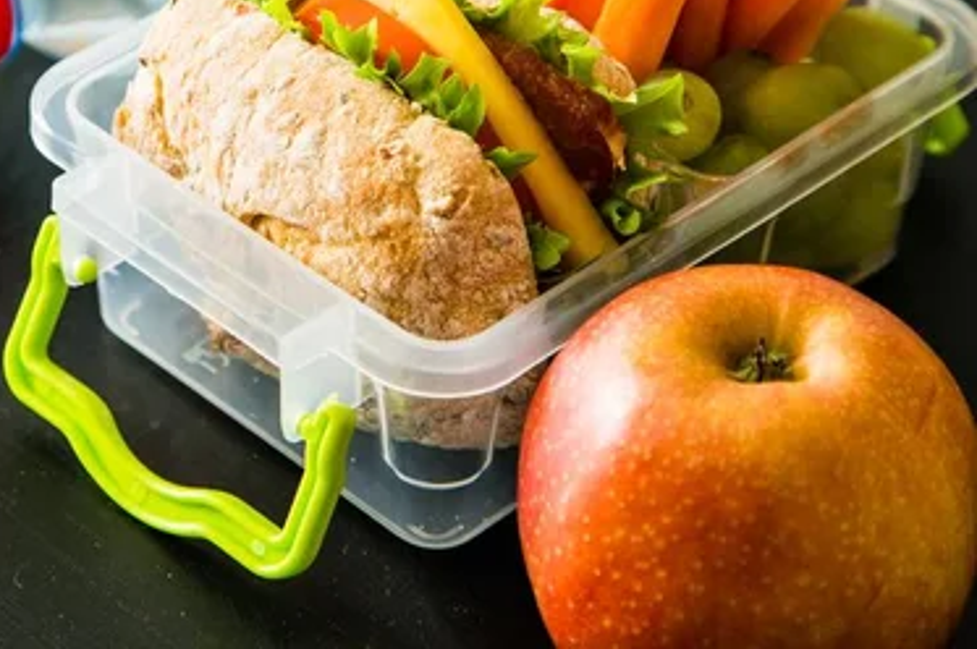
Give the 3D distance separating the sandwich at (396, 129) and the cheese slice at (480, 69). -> My estimate is 2.5 centimeters.
